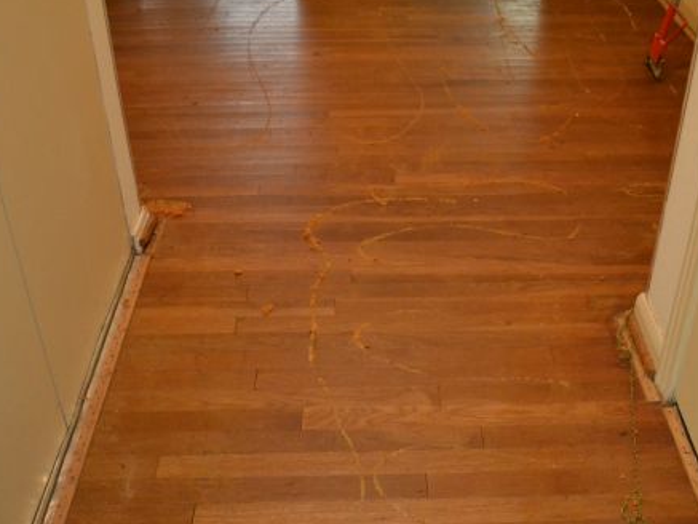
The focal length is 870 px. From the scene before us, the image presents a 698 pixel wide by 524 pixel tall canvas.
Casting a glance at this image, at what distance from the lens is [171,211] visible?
274 cm

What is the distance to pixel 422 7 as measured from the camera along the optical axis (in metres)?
4.26

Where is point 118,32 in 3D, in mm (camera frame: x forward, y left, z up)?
(4046, 1069, 1068)

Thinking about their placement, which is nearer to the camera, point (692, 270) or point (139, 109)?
point (692, 270)

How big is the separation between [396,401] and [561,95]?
1.85 m

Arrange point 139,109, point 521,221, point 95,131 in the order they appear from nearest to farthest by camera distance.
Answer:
point 95,131 < point 521,221 < point 139,109

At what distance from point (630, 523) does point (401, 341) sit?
72 centimetres

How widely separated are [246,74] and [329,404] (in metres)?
2.00

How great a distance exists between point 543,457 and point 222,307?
0.94 m

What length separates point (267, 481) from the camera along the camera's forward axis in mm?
1838

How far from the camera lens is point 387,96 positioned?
343 cm

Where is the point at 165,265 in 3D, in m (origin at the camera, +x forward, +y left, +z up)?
(2.50, 0.52, -0.01)

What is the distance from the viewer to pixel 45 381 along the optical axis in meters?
1.79

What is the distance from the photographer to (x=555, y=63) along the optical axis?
3.66 m

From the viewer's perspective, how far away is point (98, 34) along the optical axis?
2.18 m

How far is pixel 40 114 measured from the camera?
179 cm

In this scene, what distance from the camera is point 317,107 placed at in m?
3.36

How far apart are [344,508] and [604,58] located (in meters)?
2.61

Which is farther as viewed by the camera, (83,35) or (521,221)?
(521,221)

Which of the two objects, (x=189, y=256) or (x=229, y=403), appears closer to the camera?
(x=229, y=403)

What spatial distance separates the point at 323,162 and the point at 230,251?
0.60m

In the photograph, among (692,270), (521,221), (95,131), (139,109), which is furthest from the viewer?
(139,109)

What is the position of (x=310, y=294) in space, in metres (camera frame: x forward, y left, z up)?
(2.37, 0.10, -0.09)
